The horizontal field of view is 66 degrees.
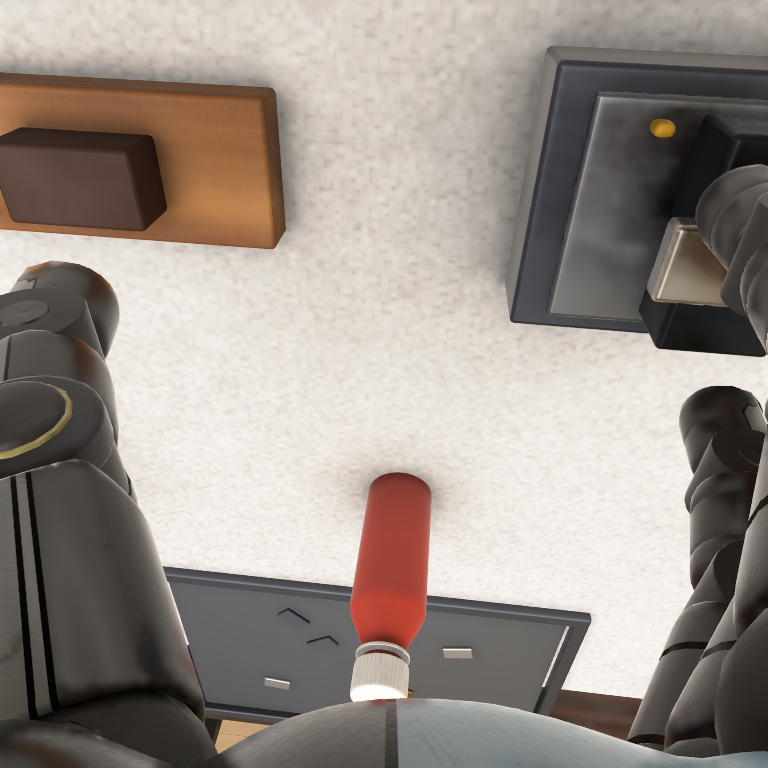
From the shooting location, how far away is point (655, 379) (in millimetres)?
269

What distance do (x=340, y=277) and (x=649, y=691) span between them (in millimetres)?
191

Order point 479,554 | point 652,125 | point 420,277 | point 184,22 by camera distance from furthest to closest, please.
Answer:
point 479,554
point 420,277
point 184,22
point 652,125

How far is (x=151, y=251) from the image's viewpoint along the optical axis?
256mm

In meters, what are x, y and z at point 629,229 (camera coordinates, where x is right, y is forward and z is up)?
(0.081, 0.194, 0.051)

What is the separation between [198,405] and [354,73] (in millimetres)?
180

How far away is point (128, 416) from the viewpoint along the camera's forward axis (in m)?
0.318

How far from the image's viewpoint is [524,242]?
0.676ft

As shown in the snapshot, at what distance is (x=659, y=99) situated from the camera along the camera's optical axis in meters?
0.170

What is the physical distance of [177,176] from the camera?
21.6 cm

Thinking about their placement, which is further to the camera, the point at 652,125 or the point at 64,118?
the point at 64,118

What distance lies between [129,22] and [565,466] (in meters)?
0.270

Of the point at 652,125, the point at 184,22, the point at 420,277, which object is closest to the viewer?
the point at 652,125

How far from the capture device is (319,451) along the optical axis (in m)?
0.319

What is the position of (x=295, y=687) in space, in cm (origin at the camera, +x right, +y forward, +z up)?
(-7.4, 48.8, -25.3)

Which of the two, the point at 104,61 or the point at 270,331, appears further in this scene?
the point at 270,331

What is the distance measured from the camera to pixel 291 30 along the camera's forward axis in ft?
0.653

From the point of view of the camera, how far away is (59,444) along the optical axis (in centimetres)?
9.4

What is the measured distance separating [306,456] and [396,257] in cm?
13.0

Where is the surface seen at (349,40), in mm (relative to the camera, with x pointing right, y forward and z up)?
(-12, 199, 117)

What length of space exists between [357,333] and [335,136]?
87 millimetres

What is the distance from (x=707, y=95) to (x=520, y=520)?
0.232 metres
